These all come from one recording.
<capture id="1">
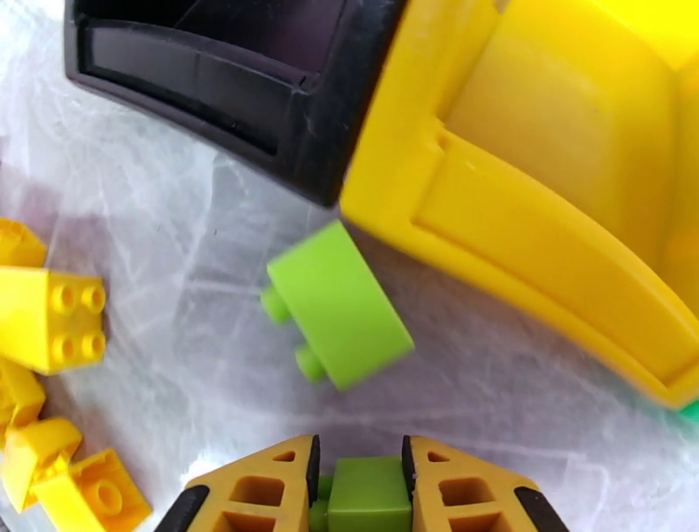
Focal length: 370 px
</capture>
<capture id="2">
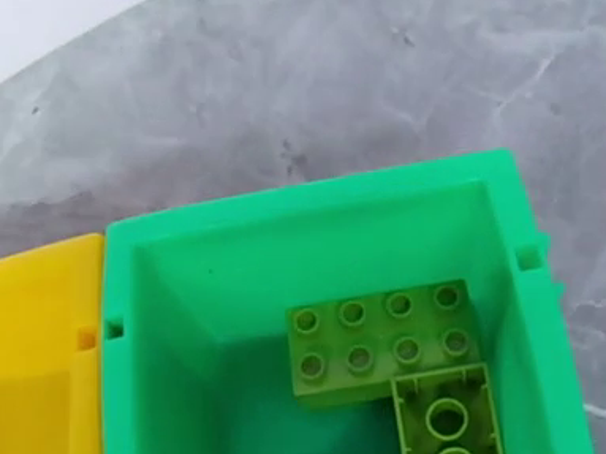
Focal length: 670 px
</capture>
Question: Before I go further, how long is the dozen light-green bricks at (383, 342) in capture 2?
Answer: The real-world length of the dozen light-green bricks at (383, 342) in capture 2 comes to approximately 62 millimeters.

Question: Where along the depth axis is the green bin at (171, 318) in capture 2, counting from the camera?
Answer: The z-distance from the camera to the green bin at (171, 318) in capture 2 is 204 millimeters.

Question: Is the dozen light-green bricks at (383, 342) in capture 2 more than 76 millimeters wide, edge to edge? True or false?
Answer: False.

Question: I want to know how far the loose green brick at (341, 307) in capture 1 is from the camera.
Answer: The camera's distance to the loose green brick at (341, 307) in capture 1 comes out to 77 millimeters.

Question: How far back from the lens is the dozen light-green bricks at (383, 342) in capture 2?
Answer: The camera's distance to the dozen light-green bricks at (383, 342) in capture 2 comes out to 220 millimeters.

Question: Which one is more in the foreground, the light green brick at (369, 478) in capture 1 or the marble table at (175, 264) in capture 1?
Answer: Of the marble table at (175, 264) in capture 1 and the light green brick at (369, 478) in capture 1, the one nearer the lens is the light green brick.

